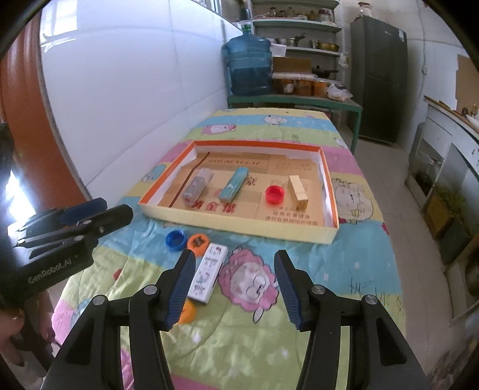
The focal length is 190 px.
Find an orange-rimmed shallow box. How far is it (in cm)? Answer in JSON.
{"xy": [239, 226], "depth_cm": 24.0}
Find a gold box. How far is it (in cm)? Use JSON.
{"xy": [298, 192], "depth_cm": 27.3}
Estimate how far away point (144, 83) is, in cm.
35.0
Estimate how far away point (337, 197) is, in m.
0.29
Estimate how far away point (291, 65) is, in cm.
85.4
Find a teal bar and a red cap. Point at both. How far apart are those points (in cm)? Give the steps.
Teal bar: pixel (234, 187), depth ≈ 30.3 cm
Red cap: pixel (274, 194), depth ≈ 29.5 cm
Gap in the image plane ≈ 6.7 cm
Depth gap = 30.3 − 29.5 = 0.8 cm
Straight-line distance = √(gap in the image plane² + depth gap²) = √(6.7² + 0.8²) = 6.7 cm
